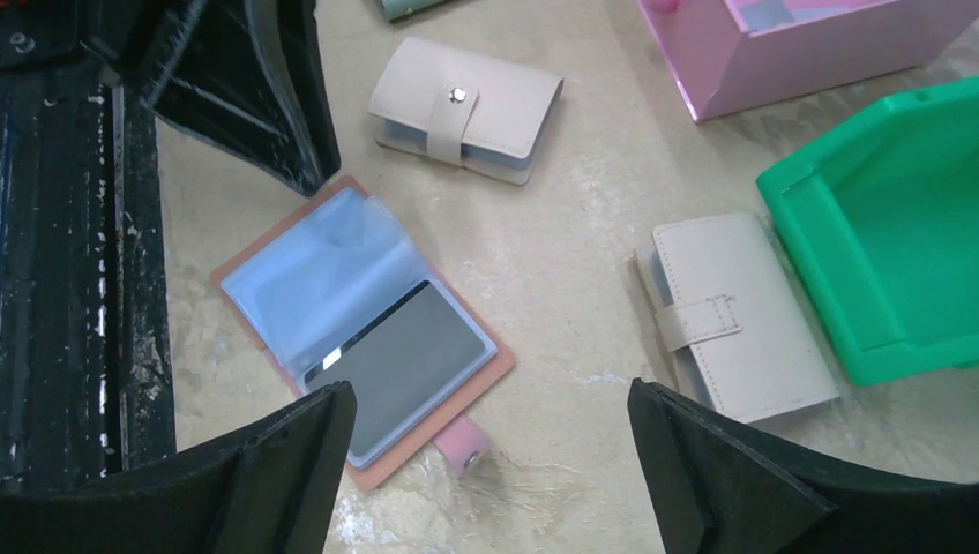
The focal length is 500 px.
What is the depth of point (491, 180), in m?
0.32
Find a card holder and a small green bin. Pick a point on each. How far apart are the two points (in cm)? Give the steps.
Card holder: pixel (463, 103), depth: about 29.7 cm
Small green bin: pixel (872, 195), depth: about 29.9 cm
Difference in the image plane: about 25.2 cm
Depth difference = 29.9 - 29.7 = 0.2 cm
Distance = sqrt(difference in the image plane^2 + depth difference^2) = sqrt(25.2^2 + 0.2^2) = 25.2 cm
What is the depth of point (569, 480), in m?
0.26
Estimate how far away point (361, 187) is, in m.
0.32
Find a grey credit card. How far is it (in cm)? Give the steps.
Pixel: (419, 351)
Edge pixels: (361, 330), (429, 412)
Apparent span = sqrt((429 - 361)^2 + (412 - 330)^2) = 107 px
Real span: about 5.8 cm
Depth = focal length * real span / apparent span = 500 * 5.8 / 107 = 27.1 cm
